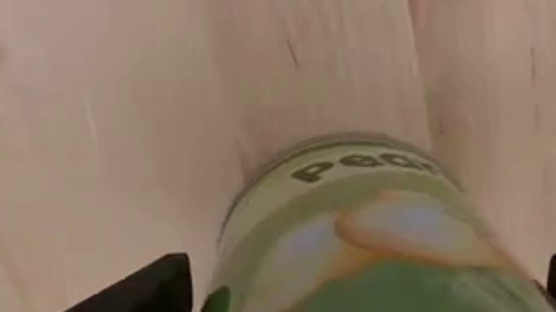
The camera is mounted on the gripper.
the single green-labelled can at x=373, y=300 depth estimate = 7.1 cm
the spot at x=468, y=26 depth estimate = 12.8 cm
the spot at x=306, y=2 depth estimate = 12.8 cm
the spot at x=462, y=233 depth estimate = 9.1 cm
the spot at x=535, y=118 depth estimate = 13.2 cm
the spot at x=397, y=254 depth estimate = 7.9 cm
